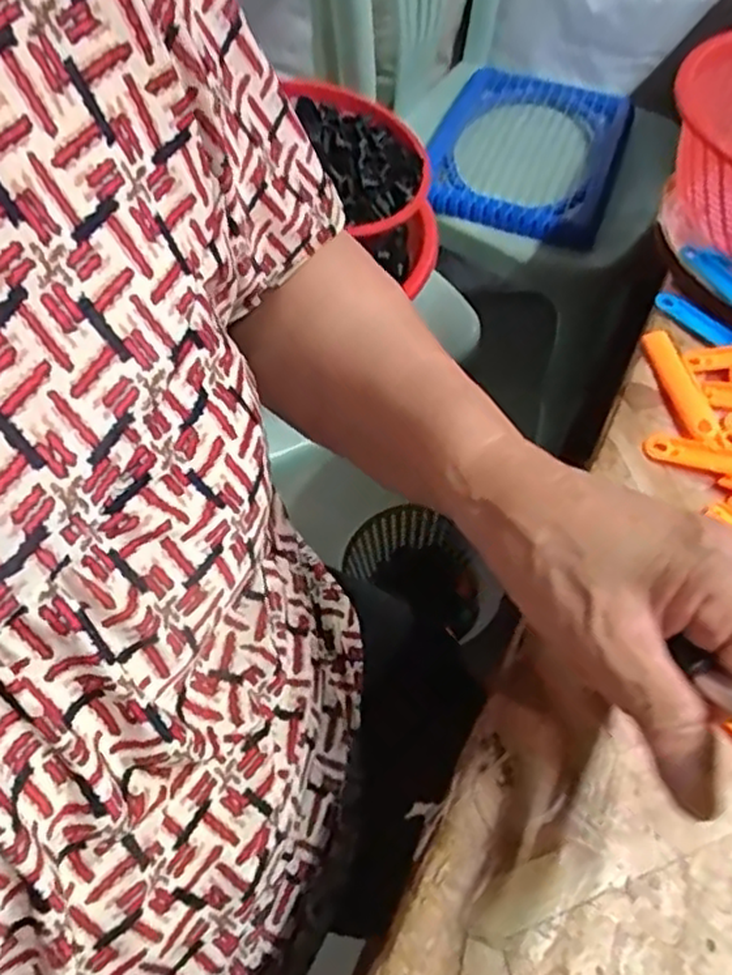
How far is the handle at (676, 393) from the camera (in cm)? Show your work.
Edge pixels: (646, 332), (708, 443)
Physical size ≈ 7.1 cm
Size in the image = √((708 − 646)² + (443 − 332)²) = 127 px
Focal length ≈ 730 px
Depth = focal length × physical size / size in the image = 730 × 7.1 / 127 = 40.8 cm
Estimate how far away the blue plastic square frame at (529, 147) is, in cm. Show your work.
Edge pixels: (432, 134), (613, 181)
Physical size ≈ 25.4 cm
Size in the image = √((613 − 432)² + (181 − 134)²) = 187 px
Depth = focal length × physical size / size in the image = 730 × 25.4 / 187 = 99.2 cm
